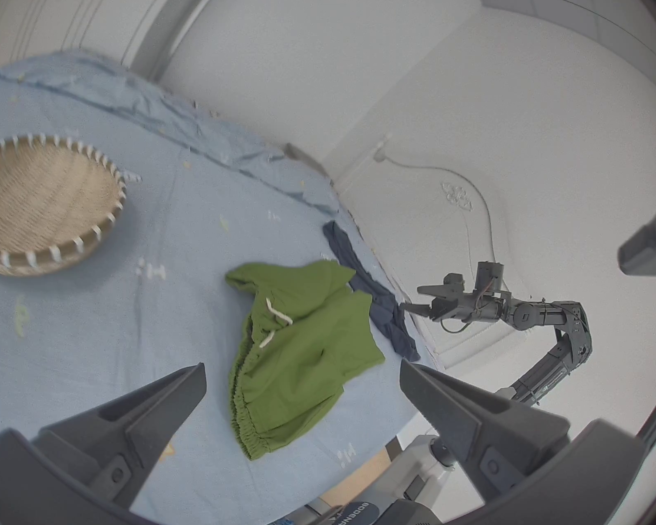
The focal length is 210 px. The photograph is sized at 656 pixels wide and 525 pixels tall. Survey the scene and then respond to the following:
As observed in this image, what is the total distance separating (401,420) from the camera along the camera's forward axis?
0.468 metres

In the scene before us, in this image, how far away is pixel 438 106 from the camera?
1169 mm

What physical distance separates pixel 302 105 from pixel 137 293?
5.910 feet

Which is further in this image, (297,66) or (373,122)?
(373,122)

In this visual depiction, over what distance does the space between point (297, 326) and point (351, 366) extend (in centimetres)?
20.4

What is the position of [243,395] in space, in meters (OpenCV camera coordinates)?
(-0.106, 0.174, 0.236)

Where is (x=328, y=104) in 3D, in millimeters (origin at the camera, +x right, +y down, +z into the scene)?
(34, -1309, 1529)

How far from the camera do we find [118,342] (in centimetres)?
17.2

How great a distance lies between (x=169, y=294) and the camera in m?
0.262

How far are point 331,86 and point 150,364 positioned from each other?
6.503ft

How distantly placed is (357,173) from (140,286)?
150.7 cm

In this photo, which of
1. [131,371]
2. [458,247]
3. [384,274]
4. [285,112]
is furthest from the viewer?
[285,112]

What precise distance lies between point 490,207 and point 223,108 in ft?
5.931

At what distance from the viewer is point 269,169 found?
785 millimetres

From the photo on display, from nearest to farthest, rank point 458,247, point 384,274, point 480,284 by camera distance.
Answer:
point 480,284 → point 458,247 → point 384,274

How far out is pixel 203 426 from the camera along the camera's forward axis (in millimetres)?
192

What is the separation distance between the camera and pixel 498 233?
0.834 metres

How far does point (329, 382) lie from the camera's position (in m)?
0.354

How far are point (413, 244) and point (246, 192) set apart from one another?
874 mm

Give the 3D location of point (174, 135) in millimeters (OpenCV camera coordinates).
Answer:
(-476, -409, 508)

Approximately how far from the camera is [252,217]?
1.844 feet

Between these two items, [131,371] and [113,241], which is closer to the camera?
[131,371]

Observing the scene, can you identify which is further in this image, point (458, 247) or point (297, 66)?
point (297, 66)
